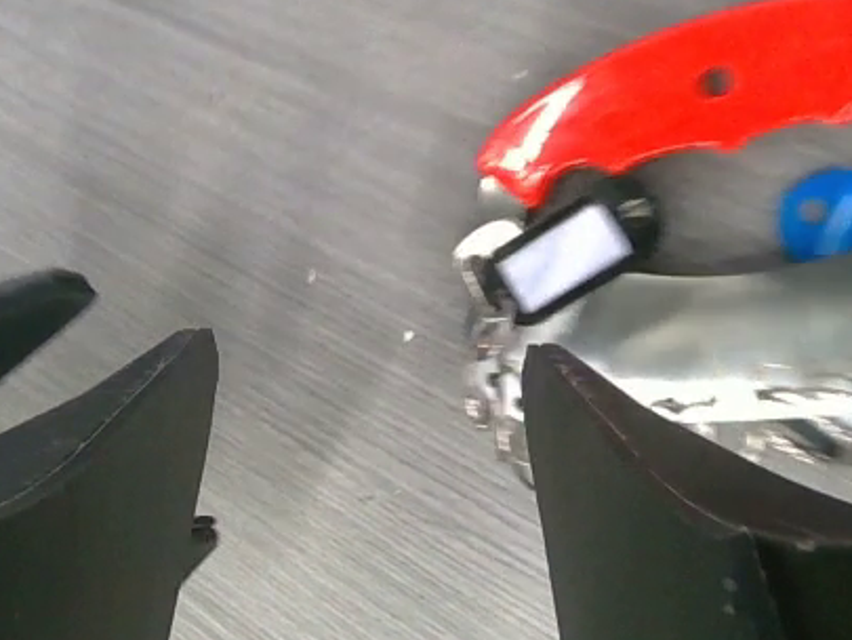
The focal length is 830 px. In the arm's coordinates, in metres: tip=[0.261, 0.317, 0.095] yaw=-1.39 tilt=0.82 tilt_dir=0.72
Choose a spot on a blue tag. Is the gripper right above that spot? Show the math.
Blue tag: pixel (836, 211)
Spot straight below the gripper: (496, 290)
Gap right in the picture ≈ 0.073 m
Gap up in the picture ≈ 0.024 m
Picture right, in the arm's axes = (cos(yaw), sin(yaw)) = (cos(-1.39), sin(-1.39)) = (0.180, -0.984)
Picture up, in the arm's axes = (-sin(yaw), cos(yaw)) = (0.984, 0.180)
Move = gap right × picture right + gap up × picture up = 0.073 × (0.180, -0.984) + 0.024 × (0.984, 0.180) = (0.037, -0.068) m
Goal = tip + move = (0.261, 0.317) + (0.037, -0.068) = (0.298, 0.249) m
Distance to move = √(0.037² + (-0.068)²) = 0.077 m
Lined up (within 0.02 m)? 0.077 ≥ 0.02, so no
